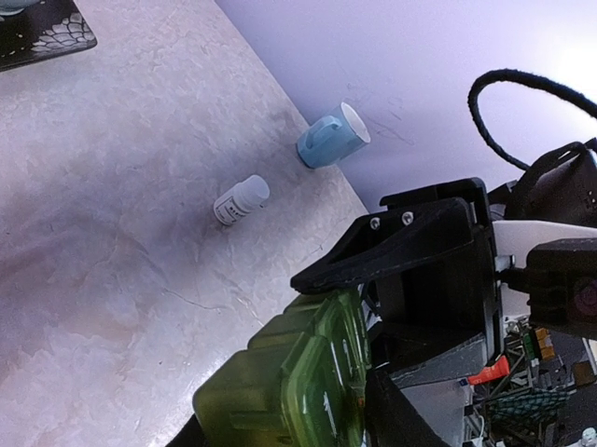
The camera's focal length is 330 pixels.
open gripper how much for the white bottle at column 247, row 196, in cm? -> About 3.2 cm across.
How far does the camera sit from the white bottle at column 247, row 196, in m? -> About 0.329 m.
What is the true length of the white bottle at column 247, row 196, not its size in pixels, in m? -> About 0.065 m, I think.
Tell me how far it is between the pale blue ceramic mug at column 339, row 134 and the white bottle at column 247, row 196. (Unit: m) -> Somewhere around 0.239 m.
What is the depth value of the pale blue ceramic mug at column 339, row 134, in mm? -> It's about 505 mm away.
